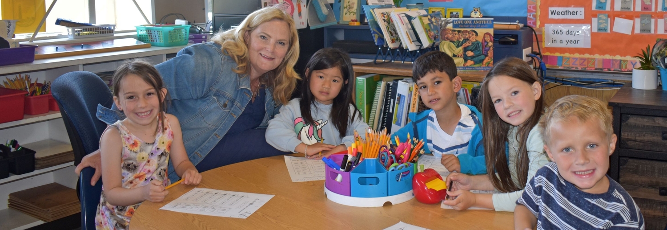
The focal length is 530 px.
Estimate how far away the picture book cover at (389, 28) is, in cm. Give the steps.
Opposite edges: (392, 7), (392, 48)
Real size parallel to the image plane ≈ 21.1 cm
Size in pixels = 48 - 7 = 41 px
Distance from the camera = focal length · real size / size in pixels = 530 · 21.1 / 41 = 272.8 cm
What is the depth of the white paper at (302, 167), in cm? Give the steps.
Opposite edges: (285, 164), (325, 165)
Real size parallel to the image plane ≈ 11.9 cm
Size in pixels = √((325 - 285)² + (165 - 164)²) = 40 px
Distance from the camera = focal length · real size / size in pixels = 530 · 11.9 / 40 = 157.7 cm
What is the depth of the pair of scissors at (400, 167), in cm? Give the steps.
Opposite edges: (388, 168), (410, 165)
Real size parallel to the image plane ≈ 5.2 cm
Size in pixels = √((410 - 388)² + (168 - 165)²) = 22 px
Distance from the camera = focal length · real size / size in pixels = 530 · 5.2 / 22 = 125.3 cm
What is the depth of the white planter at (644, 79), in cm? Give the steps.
Opposite edges: (631, 79), (657, 79)
Real size parallel to the image plane ≈ 11.9 cm
Size in pixels = 657 - 631 = 26 px
Distance from the camera = focal length · real size / size in pixels = 530 · 11.9 / 26 = 242.6 cm
